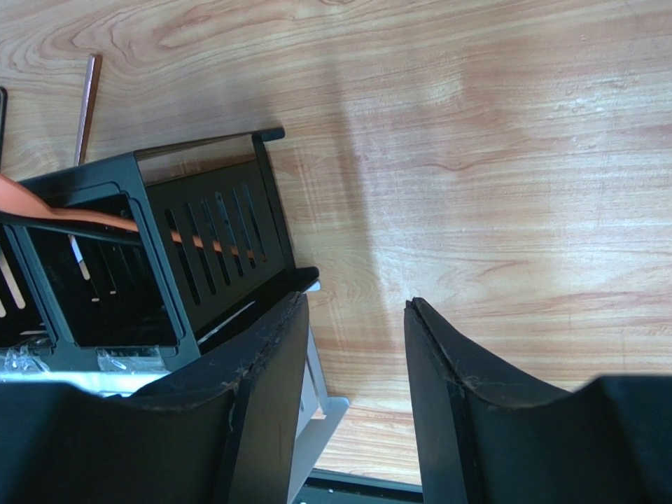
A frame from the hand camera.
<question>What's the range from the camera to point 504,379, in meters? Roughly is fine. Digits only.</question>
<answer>0.08</answer>
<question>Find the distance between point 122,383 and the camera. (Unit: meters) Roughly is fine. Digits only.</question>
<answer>0.25</answer>
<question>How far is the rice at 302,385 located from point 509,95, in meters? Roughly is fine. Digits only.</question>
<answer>Not in view.</answer>
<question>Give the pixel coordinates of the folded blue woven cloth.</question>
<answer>Not in view.</answer>
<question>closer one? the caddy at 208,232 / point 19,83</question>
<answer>caddy at 208,232</answer>
